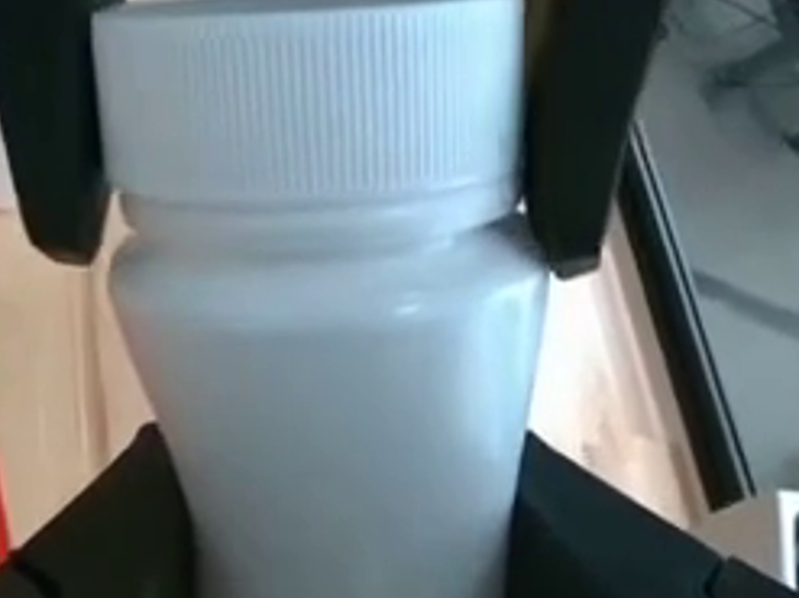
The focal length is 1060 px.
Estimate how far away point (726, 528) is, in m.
0.281
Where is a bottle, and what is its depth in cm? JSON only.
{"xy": [325, 282], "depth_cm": 7.4}
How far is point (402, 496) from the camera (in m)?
0.080
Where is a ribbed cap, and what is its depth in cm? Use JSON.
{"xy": [334, 88], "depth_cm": 7.0}
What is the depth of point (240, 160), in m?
0.073
